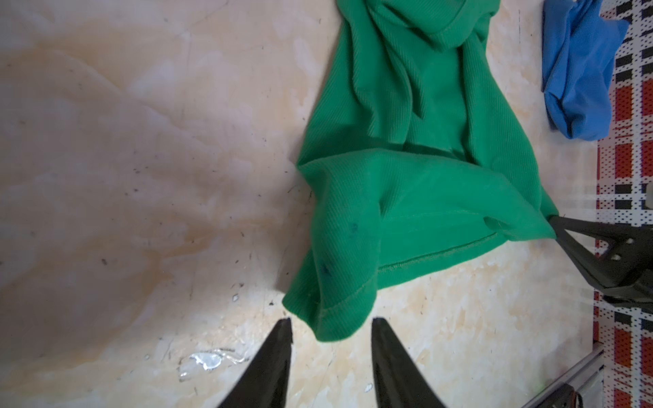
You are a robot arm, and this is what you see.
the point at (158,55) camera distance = 12 cm.
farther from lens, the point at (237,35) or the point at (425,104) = The point at (425,104).
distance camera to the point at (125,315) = 11 cm.
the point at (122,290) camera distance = 11 cm.
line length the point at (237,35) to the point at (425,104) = 14 cm.
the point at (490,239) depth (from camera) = 25 cm.
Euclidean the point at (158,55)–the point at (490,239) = 32 cm.
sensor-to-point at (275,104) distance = 15 cm.
